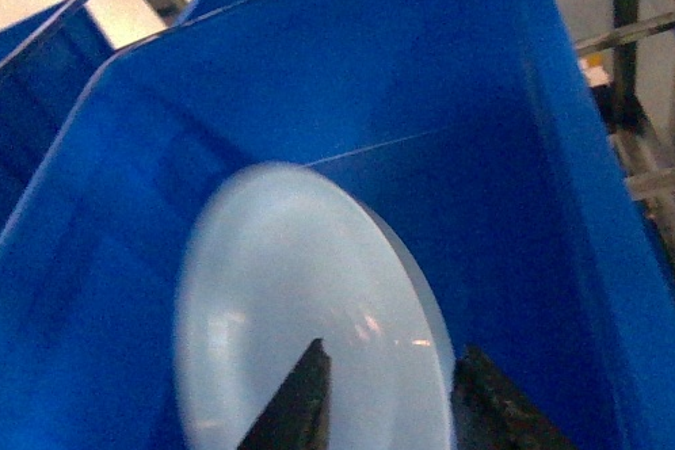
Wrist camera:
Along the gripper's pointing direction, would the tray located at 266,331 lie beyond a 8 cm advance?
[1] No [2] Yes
2
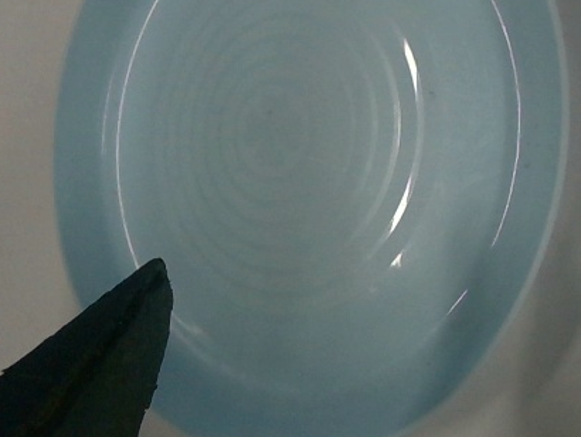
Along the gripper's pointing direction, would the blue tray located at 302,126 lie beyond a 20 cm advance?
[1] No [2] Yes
1
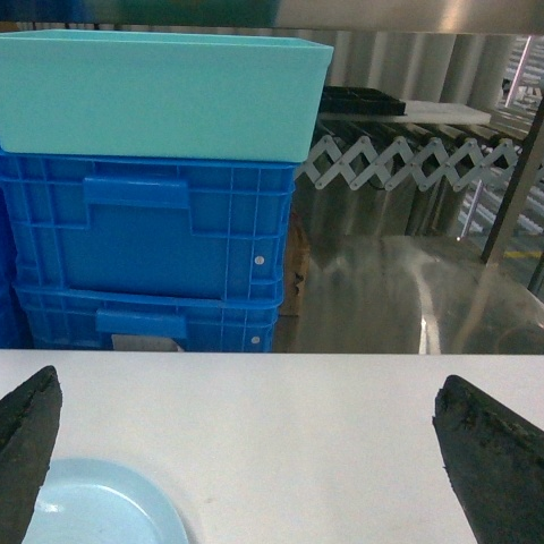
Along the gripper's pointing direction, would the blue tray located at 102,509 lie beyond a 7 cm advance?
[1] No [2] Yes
2
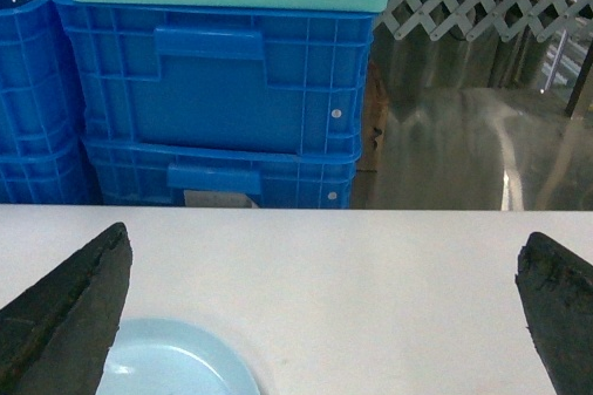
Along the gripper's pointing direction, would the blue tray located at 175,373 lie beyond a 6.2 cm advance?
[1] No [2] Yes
2
